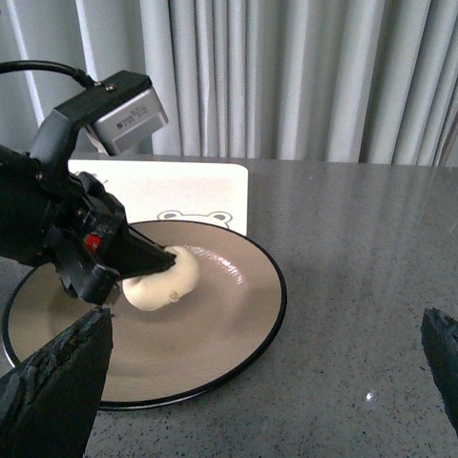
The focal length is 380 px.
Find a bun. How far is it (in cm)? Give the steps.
Pixel: (165, 281)
Opposite edges: (132, 305), (194, 256)
Size in the image = √((194 − 132)² + (305 − 256)²) = 79 px
Physical size ≈ 6.4 cm
Distance from the camera = focal length × physical size / size in the image = 380 × 6.4 / 79 = 30.8 cm
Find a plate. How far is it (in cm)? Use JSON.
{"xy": [208, 344], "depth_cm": 29.0}
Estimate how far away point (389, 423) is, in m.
0.258
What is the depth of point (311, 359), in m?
0.305
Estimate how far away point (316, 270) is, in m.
0.411
